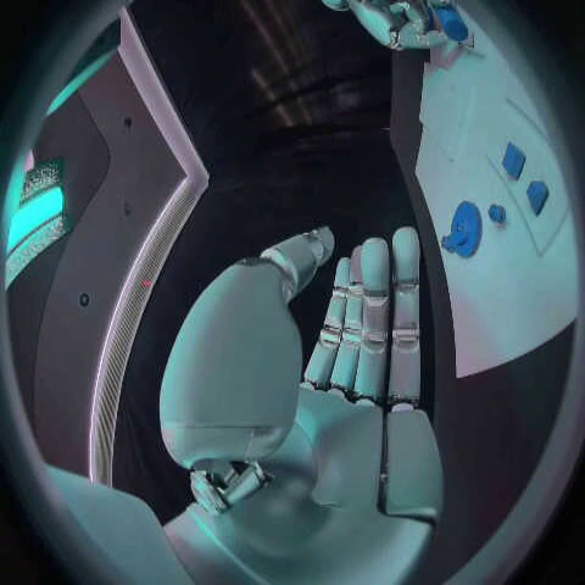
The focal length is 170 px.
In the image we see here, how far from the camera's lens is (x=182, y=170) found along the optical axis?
1.560m

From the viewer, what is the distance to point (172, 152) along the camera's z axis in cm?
142.3
